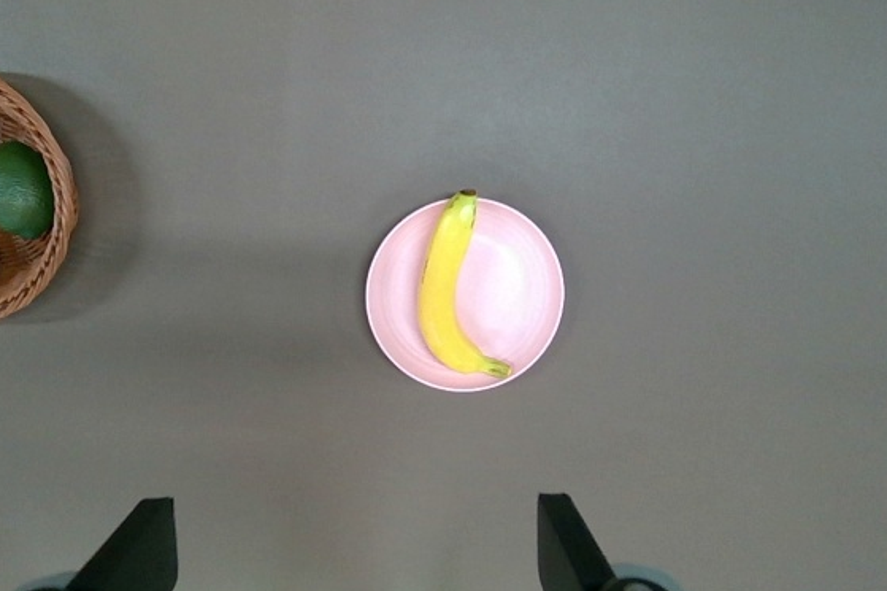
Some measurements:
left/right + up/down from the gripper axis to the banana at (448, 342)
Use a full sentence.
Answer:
The gripper should go 6.5 cm to the right and 5.1 cm down.
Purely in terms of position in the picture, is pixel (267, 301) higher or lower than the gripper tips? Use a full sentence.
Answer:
In the picture, pixel (267, 301) appears higher than the gripper tips.
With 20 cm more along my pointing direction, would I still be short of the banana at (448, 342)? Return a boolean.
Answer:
true
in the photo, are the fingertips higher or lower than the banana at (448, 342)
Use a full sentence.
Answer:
The fingertips are lower in the photo.
